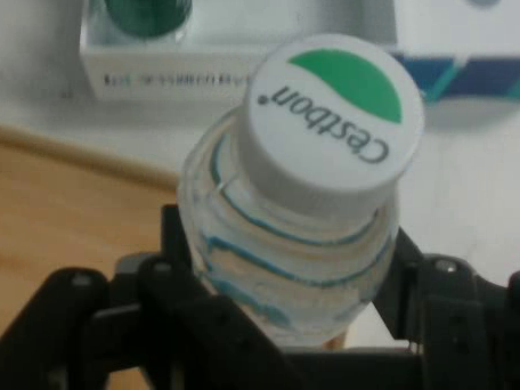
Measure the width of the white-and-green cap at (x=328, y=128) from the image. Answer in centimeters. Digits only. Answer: 3.0
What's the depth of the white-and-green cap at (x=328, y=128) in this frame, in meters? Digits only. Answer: 0.120
